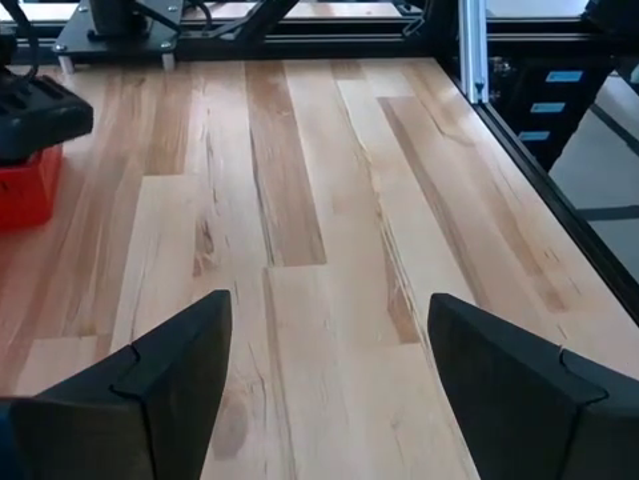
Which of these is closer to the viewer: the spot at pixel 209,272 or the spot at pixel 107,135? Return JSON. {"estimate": "spot at pixel 209,272"}
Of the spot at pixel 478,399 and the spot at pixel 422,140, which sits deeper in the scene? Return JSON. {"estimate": "spot at pixel 422,140"}
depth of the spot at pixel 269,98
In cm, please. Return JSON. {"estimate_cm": 43.4}
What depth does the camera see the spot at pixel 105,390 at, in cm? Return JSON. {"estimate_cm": 5.9}
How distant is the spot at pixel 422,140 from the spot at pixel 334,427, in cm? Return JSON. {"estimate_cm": 27.4}
